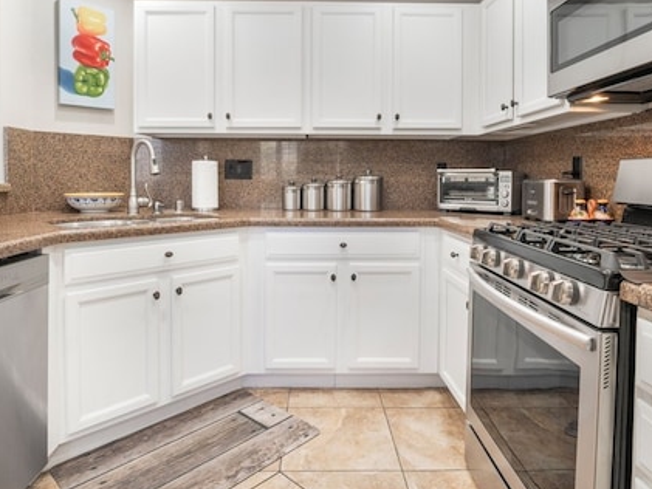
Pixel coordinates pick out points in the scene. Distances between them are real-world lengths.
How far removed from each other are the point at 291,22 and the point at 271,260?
138cm

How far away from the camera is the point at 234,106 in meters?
2.50

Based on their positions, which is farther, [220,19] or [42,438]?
[220,19]

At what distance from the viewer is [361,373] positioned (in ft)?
7.75

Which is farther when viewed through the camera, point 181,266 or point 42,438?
point 181,266

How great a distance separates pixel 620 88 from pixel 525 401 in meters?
1.05

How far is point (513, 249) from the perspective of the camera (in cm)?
128

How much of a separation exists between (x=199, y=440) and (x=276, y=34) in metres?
2.13

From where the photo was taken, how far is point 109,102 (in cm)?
265

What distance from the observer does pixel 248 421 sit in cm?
209

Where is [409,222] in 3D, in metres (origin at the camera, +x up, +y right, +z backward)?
(0.12, 0.43, -2.21)

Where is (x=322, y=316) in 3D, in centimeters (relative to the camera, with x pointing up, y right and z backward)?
(-37, -1, -231)

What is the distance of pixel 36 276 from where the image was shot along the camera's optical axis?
1.54m

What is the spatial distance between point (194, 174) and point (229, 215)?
46 cm

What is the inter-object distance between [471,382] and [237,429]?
1061 millimetres

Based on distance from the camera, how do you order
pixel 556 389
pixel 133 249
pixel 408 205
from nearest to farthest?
pixel 556 389, pixel 133 249, pixel 408 205

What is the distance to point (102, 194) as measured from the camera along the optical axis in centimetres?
252

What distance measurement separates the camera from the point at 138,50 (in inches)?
97.6

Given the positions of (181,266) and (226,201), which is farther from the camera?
(226,201)

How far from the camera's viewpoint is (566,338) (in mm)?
992

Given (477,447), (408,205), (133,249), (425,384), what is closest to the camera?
(477,447)

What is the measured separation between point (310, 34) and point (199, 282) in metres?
1.53

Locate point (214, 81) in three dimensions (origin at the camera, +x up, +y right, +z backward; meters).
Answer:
(0.95, -0.65, -2.49)
